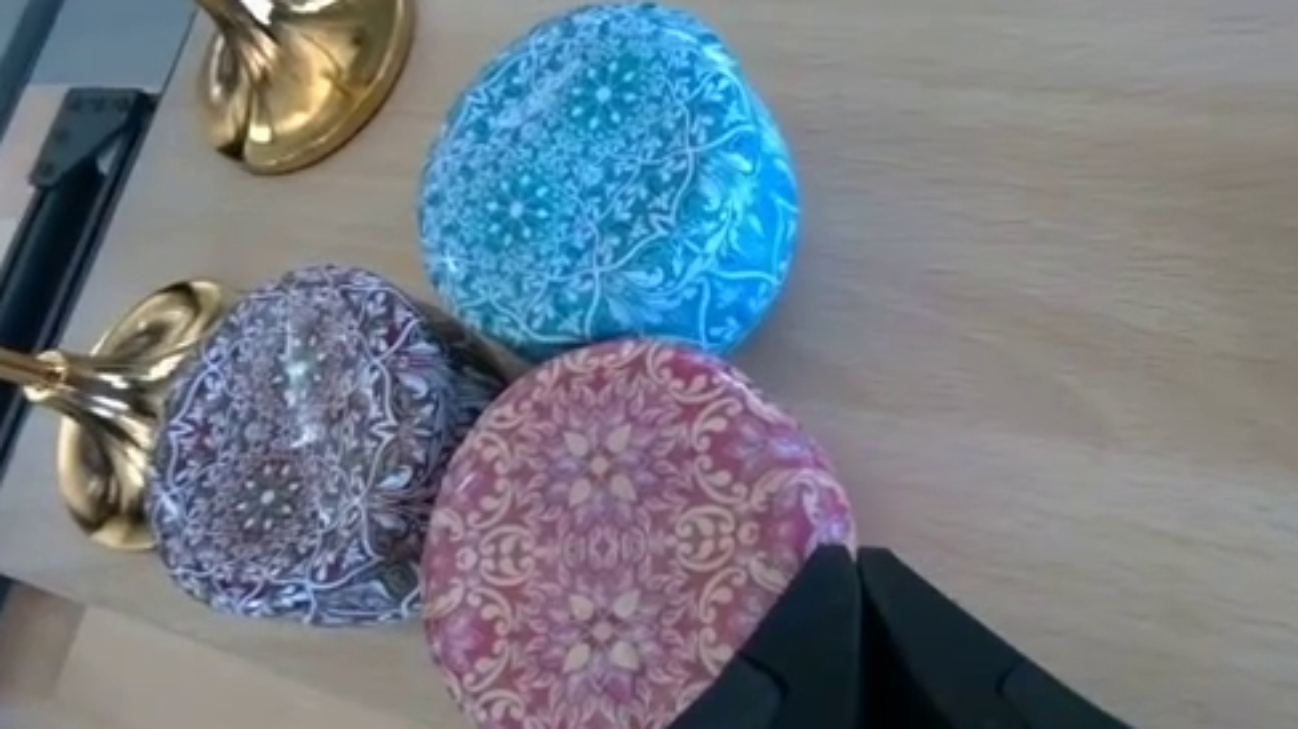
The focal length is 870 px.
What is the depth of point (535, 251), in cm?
13.6
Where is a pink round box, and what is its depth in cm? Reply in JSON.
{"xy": [629, 536], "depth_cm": 11.4}
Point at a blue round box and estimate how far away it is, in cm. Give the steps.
Pixel: (615, 179)
Endpoints: (420, 188), (794, 172)
Size in pixels = √((794 - 420)² + (188 - 172)²) = 374 px
Physical size ≈ 6.4 cm
Distance from the camera = focal length × physical size / size in pixels = 870 × 6.4 / 374 = 14.9 cm
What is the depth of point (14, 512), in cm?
21.7
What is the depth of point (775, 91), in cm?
17.4
